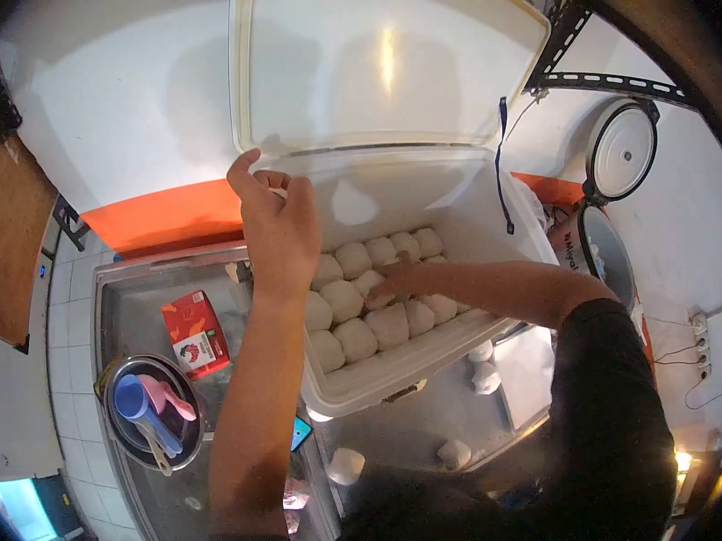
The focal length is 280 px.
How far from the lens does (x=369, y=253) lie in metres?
0.63

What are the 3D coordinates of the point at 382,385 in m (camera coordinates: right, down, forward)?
(0.023, 0.119, 0.270)

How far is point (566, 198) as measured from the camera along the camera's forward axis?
102.3 cm

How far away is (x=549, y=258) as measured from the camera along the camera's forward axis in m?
0.44

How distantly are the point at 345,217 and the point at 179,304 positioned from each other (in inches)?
15.69

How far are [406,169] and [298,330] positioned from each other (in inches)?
13.73

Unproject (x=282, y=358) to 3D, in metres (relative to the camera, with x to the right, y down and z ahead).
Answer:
(-0.066, 0.074, 0.219)

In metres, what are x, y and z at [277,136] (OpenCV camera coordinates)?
(-0.105, -0.171, 0.311)

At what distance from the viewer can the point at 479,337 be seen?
318mm

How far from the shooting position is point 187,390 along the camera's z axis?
425 mm

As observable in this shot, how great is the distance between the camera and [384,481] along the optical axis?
501 mm

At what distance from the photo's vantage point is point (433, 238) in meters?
0.69

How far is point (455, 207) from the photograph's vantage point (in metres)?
0.62

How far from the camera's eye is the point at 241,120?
265mm

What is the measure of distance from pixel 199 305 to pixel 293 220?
423 millimetres

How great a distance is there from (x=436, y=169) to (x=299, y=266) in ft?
1.24
